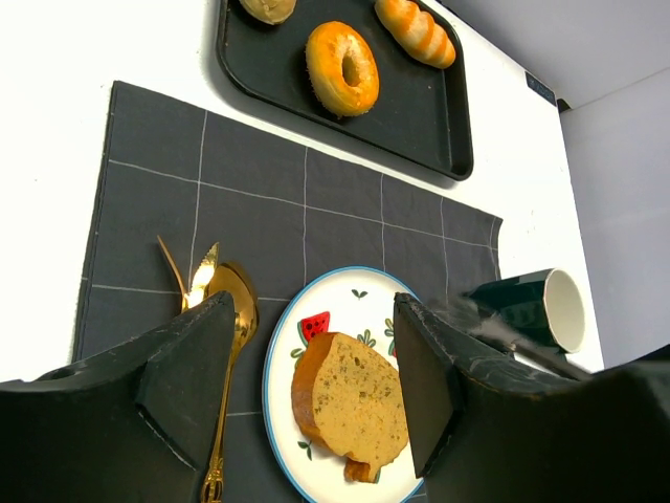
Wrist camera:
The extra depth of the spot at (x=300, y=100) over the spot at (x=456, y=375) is 32.6 centimetres.
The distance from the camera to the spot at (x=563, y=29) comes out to 67.9 centimetres.
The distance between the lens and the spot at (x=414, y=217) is 46.5 centimetres.
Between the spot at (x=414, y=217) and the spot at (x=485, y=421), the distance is 41.5 centimetres.
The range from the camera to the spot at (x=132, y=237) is 28.2 centimetres.
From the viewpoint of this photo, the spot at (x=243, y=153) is 35.1 centimetres away.
